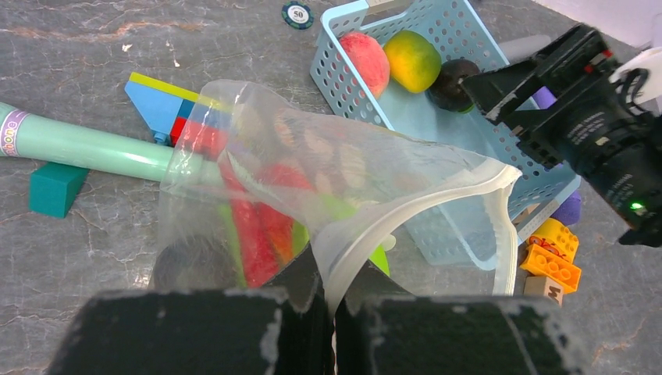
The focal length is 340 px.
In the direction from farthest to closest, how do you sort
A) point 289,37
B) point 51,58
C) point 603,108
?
1. point 289,37
2. point 51,58
3. point 603,108

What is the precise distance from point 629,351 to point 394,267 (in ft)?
1.242

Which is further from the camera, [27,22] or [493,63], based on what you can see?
[493,63]

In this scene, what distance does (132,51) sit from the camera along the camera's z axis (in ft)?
1.093

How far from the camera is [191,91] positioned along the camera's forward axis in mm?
344

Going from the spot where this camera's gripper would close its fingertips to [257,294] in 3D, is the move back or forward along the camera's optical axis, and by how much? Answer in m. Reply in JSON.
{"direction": "back", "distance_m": 0.115}

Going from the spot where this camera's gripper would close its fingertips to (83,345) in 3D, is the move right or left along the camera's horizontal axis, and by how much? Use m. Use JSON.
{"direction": "left", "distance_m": 0.021}

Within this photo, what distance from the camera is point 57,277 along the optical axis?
0.865 feet

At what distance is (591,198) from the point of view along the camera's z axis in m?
0.523

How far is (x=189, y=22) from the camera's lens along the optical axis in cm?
36.3

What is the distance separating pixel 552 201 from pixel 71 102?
0.489 m

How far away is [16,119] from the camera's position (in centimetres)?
25.1

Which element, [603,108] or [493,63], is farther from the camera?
[493,63]

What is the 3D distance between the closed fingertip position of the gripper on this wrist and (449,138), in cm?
34.4

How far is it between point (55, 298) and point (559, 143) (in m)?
0.435

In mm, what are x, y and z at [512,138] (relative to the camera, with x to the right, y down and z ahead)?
(231, -66, 440)

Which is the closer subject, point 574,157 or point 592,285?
point 574,157

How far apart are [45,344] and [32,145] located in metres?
0.151

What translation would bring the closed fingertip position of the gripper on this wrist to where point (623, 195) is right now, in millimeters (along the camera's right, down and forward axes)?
(214, -13, 97)

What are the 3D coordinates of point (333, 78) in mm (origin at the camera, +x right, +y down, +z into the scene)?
(-3, -117, 357)

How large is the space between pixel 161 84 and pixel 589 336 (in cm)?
59.0

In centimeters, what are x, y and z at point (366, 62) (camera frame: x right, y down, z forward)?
(3.1, -13.1, 34.7)

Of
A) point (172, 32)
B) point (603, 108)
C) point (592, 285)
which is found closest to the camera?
point (603, 108)

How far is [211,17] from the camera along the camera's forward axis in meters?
0.375

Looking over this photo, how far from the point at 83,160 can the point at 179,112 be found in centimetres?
8.5

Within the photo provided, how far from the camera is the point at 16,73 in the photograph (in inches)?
11.52

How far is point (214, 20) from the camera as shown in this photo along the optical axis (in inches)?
14.74
